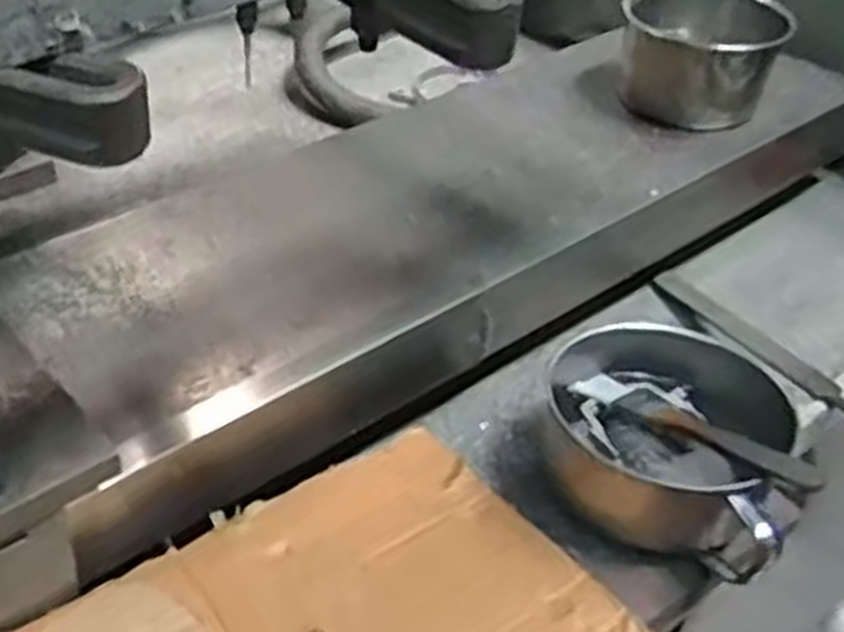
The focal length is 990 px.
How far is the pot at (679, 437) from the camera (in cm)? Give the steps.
Edges: (546, 373), (799, 513)
Physical size ≈ 18.7 cm
Apparent size = √((799 − 546)² + (513 − 373)²) = 289 px
Distance from the camera = focal length × physical size / apparent size = 990 × 18.7 / 289 = 64.1 cm
